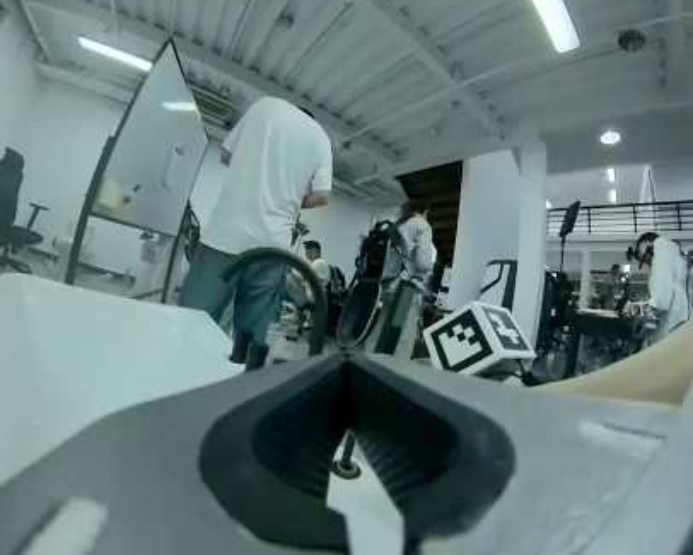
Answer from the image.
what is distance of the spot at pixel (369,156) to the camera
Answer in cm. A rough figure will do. approximately 370 cm
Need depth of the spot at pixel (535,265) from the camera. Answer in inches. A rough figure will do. approximately 80 in
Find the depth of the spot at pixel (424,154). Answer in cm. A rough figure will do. approximately 310 cm
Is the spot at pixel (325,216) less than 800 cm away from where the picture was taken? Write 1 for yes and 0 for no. 1
